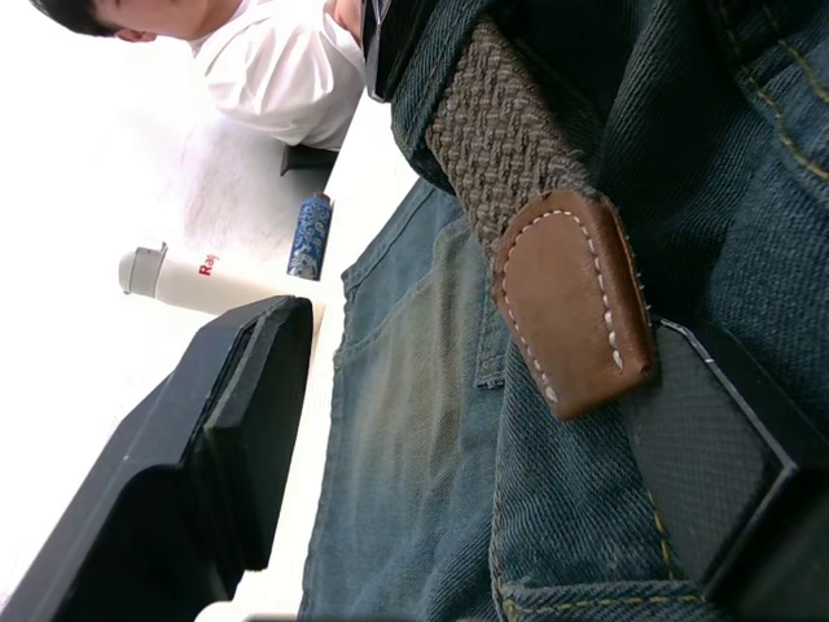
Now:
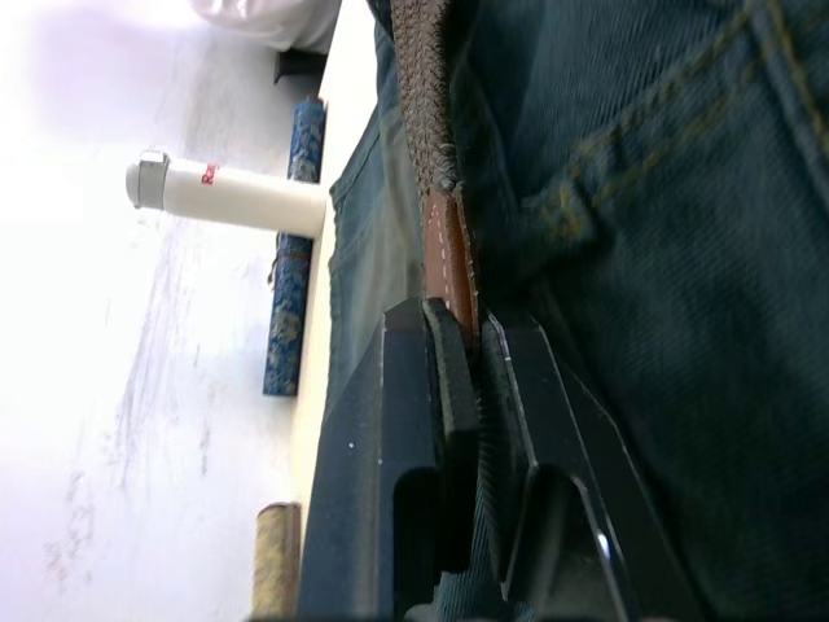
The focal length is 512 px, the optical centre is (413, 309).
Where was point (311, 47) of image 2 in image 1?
[321, 143]
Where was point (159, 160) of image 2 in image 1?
[158, 247]
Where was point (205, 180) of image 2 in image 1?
[202, 271]
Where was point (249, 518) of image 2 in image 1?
out of view
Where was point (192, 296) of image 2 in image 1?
hidden
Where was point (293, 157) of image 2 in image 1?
[295, 251]
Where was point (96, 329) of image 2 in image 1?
[61, 417]
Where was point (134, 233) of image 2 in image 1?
[118, 315]
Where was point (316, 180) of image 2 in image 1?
[316, 278]
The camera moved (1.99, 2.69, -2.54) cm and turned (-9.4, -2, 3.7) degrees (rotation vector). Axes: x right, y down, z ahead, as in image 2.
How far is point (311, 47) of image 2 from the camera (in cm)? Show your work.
Match in image 1: (321, 143)
Lens distortion: small
Corrected for the turn = (321, 143) rotated by (9.4, 2, -3.7) degrees = (320, 52)
Parallax in x = 320 − 311 = 9 px, too small to triangulate
Depth by eye ≈ 89.6 cm
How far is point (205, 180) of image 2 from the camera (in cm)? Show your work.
Match in image 1: (202, 271)
Lens distortion: small
Corrected for the turn = (202, 271) rotated by (9.4, 2, -3.7) degrees = (213, 199)
Parallax in y = 199 − 180 = 19 px
Pixels from centre = 199 − 309 = -110 px
Depth = (focal length × move down − pixels from centre × move ahead) / parallax = (512 × 2.69 − (-110) × (-2.54)) / 19 = (1377.28 − 279.4) / 19 = 1097.88 / 19 = 57.8 cm
